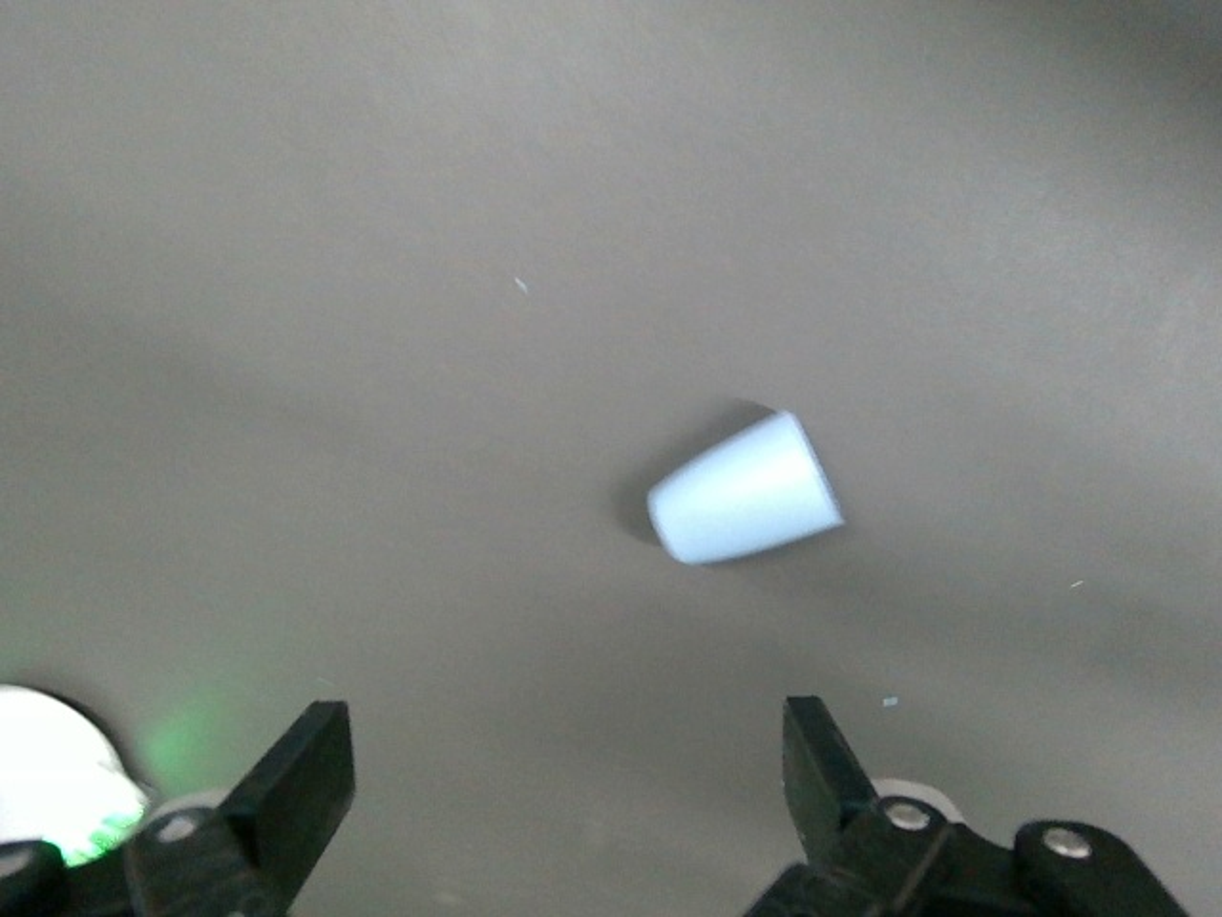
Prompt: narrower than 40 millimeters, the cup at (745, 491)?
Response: no

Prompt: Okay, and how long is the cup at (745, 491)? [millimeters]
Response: 119 millimeters

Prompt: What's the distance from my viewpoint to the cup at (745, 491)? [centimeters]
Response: 47.6 centimeters

